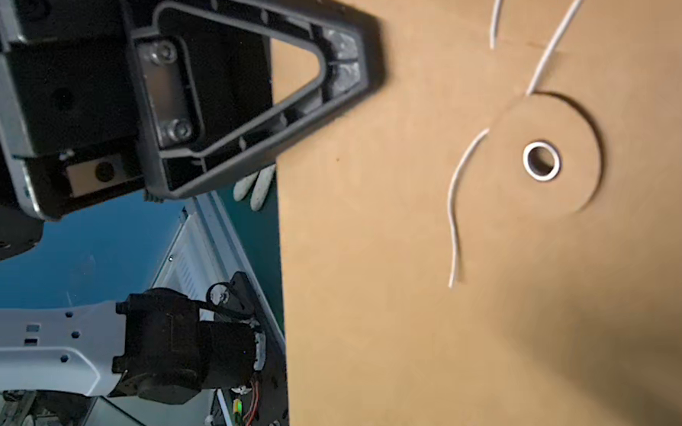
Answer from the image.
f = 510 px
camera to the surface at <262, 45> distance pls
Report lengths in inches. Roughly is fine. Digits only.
6
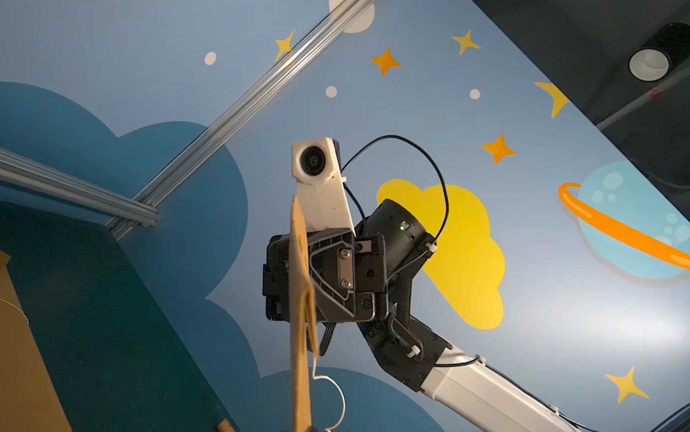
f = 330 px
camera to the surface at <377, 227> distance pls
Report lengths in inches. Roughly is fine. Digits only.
13
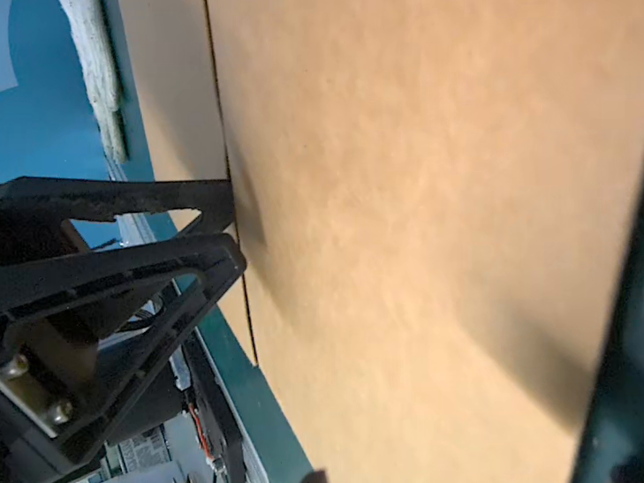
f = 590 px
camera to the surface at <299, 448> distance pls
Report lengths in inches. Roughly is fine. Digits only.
11
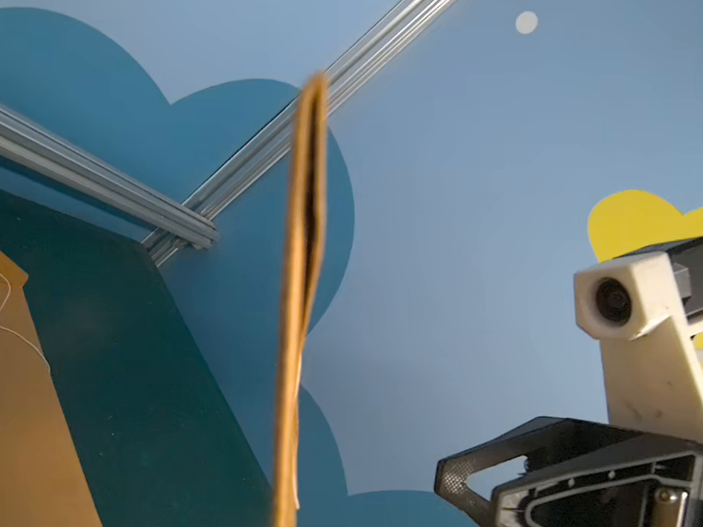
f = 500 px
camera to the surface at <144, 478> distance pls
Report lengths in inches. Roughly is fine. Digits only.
17
